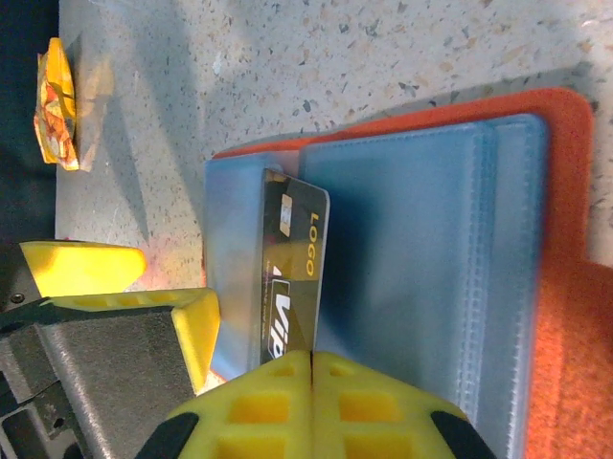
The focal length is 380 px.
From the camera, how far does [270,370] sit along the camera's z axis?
0.261 ft

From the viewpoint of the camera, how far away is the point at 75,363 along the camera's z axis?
10.5 cm

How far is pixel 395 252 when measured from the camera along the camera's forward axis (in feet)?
0.29

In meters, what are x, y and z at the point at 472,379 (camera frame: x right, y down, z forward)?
(0.033, 0.029, 0.075)

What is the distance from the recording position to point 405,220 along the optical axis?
86mm

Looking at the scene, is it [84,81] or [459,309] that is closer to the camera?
[459,309]

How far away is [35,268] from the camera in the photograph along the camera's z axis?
196 mm

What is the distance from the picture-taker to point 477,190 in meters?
0.07

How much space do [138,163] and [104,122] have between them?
0.10m

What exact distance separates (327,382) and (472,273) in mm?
36

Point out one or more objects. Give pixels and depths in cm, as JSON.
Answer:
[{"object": "dark credit card", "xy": [292, 268], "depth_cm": 10.5}, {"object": "card holder", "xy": [431, 249], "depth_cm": 8.1}]

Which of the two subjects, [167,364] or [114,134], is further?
[114,134]

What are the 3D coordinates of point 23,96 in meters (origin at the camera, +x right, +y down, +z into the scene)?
(-0.413, -0.200, 0.539)

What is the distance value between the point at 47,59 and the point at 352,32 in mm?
413

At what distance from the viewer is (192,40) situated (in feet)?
0.64

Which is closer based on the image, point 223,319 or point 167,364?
point 167,364

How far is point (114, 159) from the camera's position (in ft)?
1.00

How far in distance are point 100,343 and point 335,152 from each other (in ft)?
0.29
